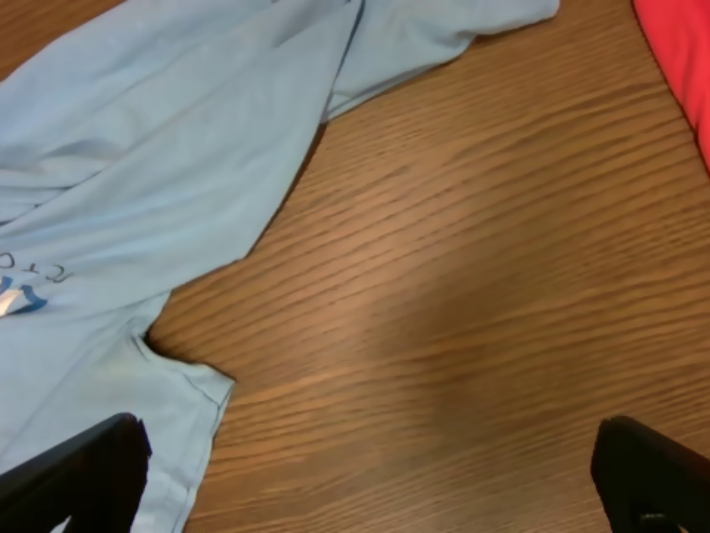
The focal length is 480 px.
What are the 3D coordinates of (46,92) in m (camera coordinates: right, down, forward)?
(-0.235, -0.133, 0.369)

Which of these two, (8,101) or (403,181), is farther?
(8,101)

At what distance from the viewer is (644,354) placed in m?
0.31

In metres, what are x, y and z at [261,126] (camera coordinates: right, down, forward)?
(-0.067, -0.101, 0.348)

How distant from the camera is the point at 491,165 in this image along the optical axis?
32.7 centimetres

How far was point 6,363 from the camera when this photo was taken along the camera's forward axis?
373mm

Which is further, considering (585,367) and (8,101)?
(8,101)

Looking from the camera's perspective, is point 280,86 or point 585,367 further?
point 280,86

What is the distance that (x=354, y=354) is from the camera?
0.34 m

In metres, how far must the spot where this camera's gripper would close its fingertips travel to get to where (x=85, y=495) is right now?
0.05

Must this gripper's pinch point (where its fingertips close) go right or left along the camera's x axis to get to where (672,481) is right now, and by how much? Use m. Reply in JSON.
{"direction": "right", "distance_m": 0.045}

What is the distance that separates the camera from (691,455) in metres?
0.07

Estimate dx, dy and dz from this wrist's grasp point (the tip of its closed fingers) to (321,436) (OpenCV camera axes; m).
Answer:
(-0.026, 0.086, 0.247)

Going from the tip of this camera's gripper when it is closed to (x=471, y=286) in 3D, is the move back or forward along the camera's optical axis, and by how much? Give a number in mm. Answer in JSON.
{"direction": "forward", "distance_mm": 234}

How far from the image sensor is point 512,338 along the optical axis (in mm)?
325

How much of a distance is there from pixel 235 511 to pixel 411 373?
0.536 feet

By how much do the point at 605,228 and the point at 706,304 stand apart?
8.2 centimetres

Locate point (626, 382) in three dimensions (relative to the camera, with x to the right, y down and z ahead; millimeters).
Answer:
(182, 78, 315)

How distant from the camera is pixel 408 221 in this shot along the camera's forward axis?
33.4 centimetres

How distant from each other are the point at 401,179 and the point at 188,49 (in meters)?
0.19

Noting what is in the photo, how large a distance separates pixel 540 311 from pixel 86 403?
33.8cm

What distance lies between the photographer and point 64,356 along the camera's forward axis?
36.7 cm

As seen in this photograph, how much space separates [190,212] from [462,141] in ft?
0.66

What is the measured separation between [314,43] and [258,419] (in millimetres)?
272

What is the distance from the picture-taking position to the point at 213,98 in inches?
13.88
